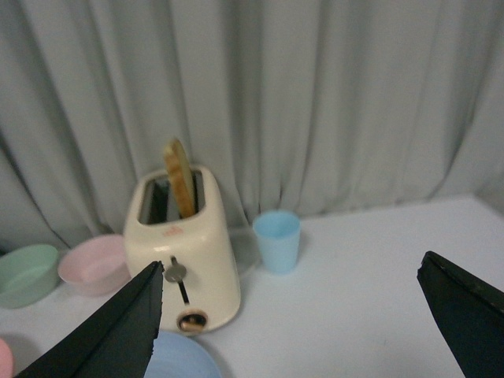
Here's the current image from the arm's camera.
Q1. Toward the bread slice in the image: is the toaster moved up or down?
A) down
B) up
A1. B)

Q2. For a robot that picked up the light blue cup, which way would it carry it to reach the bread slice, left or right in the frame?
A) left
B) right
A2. A)

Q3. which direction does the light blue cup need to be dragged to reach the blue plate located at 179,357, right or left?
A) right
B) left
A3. B)

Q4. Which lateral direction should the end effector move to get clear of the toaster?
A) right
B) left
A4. A)

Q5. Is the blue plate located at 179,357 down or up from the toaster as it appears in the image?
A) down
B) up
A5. A)

